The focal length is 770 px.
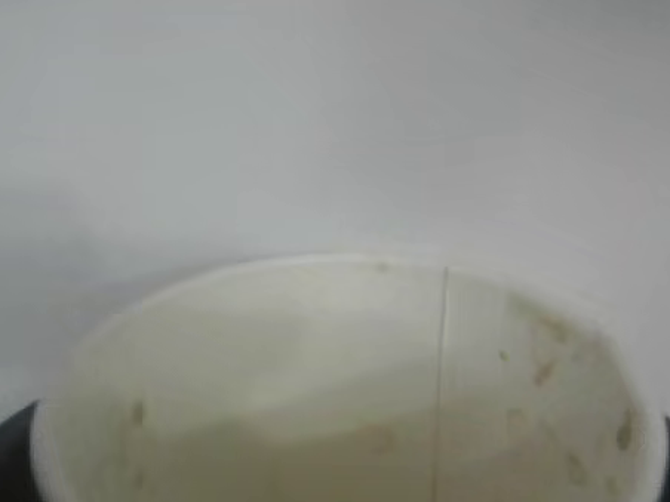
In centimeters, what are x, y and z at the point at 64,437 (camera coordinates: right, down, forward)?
(-4.0, 2.7, 11.2)

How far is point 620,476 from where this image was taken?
0.380 feet

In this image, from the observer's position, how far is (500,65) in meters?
0.137

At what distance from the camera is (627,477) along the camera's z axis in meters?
0.114

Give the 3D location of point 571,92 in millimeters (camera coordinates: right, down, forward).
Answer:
(41, -28, 135)

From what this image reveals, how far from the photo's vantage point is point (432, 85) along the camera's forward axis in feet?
0.465

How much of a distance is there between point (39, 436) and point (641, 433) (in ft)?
0.282

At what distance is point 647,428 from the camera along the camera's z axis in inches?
4.25

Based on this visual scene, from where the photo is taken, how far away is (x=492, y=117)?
0.140 meters

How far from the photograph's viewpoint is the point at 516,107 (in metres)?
0.138

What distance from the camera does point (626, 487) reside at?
0.372ft

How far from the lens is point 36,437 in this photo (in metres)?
0.108

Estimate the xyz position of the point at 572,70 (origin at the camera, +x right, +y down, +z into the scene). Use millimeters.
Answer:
(41, -31, 133)
